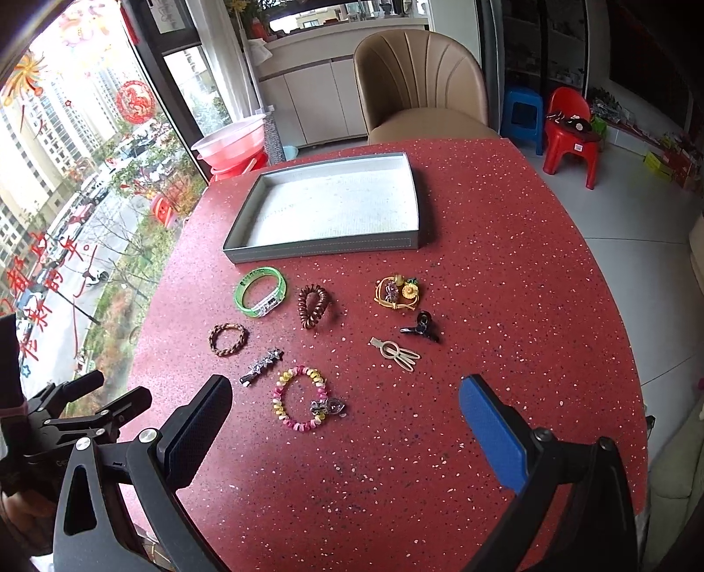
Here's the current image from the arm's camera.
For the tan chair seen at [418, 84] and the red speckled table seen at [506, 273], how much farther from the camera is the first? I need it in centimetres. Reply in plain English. Approximately 53.4 cm.
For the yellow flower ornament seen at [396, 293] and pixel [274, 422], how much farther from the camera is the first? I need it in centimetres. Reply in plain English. Approximately 4.6 cm.
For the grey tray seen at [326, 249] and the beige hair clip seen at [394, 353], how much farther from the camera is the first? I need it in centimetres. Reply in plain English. Approximately 8.7 cm.
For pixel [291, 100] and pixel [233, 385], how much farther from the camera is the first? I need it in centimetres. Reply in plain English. Approximately 103.8 cm.
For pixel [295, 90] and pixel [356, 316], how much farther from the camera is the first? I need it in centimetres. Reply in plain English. Approximately 95.7 cm.
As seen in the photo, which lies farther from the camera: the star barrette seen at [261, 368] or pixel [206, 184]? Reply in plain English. pixel [206, 184]
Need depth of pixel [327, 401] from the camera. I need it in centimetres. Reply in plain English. 26.3 cm, roughly.
